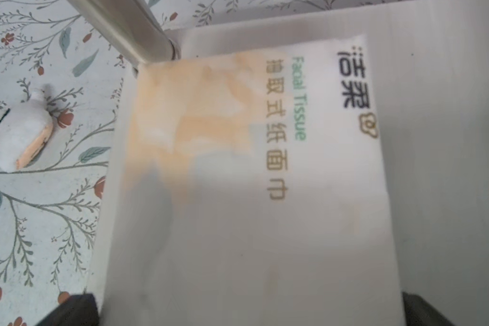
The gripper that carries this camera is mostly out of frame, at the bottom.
1. how far is the small white toy in front of gripper along the direction its pointing
(Unit: inches)
6.5in
2. Quick one: lateral offset from the jaws to the small white toy, in inches?
left: 7.0in
